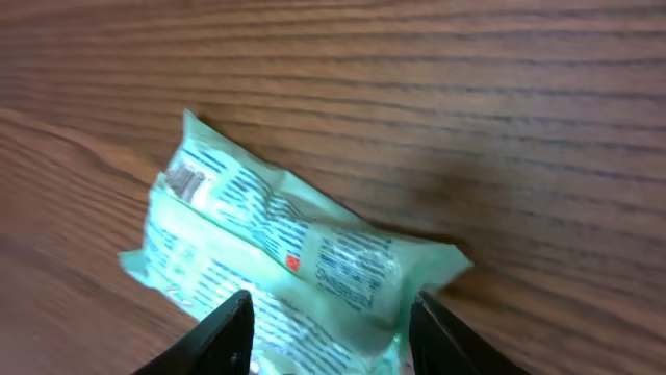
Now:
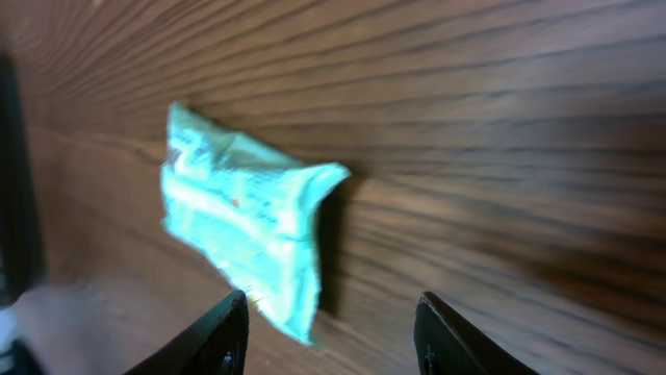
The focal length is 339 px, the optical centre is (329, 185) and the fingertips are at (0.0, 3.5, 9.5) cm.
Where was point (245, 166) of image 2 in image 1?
[319, 221]
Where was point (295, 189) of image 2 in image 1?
[403, 268]
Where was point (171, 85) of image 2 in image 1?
[175, 85]
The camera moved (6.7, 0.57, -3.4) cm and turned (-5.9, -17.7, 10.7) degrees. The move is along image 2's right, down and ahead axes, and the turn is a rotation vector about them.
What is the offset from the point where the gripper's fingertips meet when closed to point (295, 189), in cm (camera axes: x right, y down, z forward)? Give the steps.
Match in image 1: (403, 268)
Lens distortion: small
Corrected for the turn = (403, 268) rotated by (5.9, 17.7, -10.7) degrees = (535, 213)
Parallax in x = 535 - 295 = 240 px
Pixels from centre = 535 - 329 = 206 px
Depth = (focal length * move right - pixels from centre * move ahead) / parallax = (339 * 6.7 - 206 * (-3.4)) / 240 = (2271.3 - (-700.4)) / 240 = 2971.7 / 240 = 12.4 cm
Right of the camera = (x - centre x) * depth / focal length = (295 - 329) * 12.4 / 339 = -1.2 cm
Down from the camera = (y - centre y) * depth / focal length = (189 - 185) * 12.4 / 339 = 0.1 cm
Offset = (right, down, depth) - fingertips = (-1.2, 0.1, 12.4) - (0.0, 3.5, 9.5) = (-1.2, -3.4, 2.9) cm
Would the fingertips close on that exact spot? no
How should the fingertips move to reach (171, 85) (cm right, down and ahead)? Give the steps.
Match in image 1: (175, 85)
Lens distortion: small
Corrected for the turn = (175, 85) rotated by (5.9, 17.7, -10.7) degrees = (268, 77)
Parallax in x = 268 - 171 = 97 px
Pixels from centre = 268 - 329 = -61 px
Depth = (focal length * move right - pixels from centre * move ahead) / parallax = (339 * 6.7 - (-61) * (-3.4)) / 97 = (2271.3 - 207.4) / 97 = 2063.9 / 97 = 21.3 cm
Right of the camera = (x - centre x) * depth / focal length = (171 - 329) * 21.3 / 339 = -9.9 cm
Down from the camera = (y - centre y) * depth / focal length = (85 - 185) * 21.3 / 339 = -6.3 cm
Offset = (right, down, depth) - fingertips = (-9.9, -6.3, 21.3) - (0.0, 3.5, 9.5) = (-9.9, -9.8, 11.8) cm
Would the fingertips close on that exact spot? no
